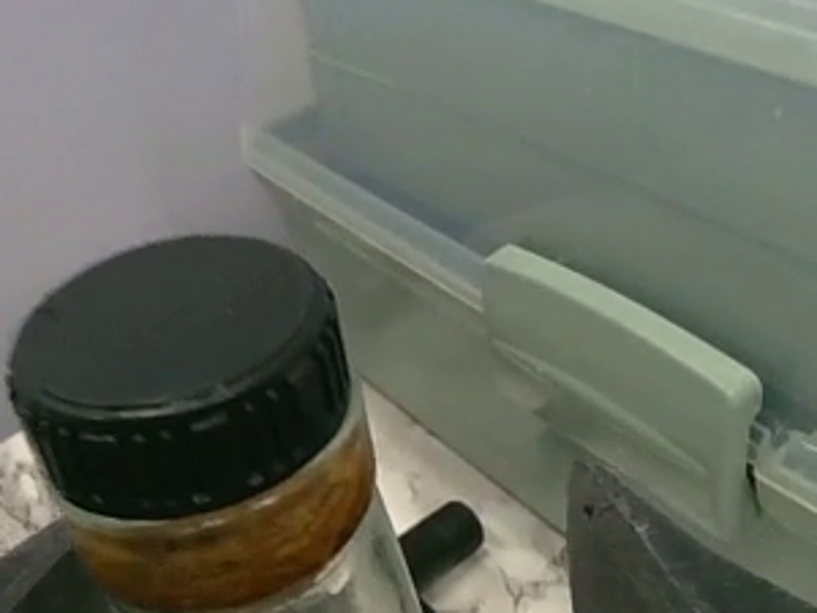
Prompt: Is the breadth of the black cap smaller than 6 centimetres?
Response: yes

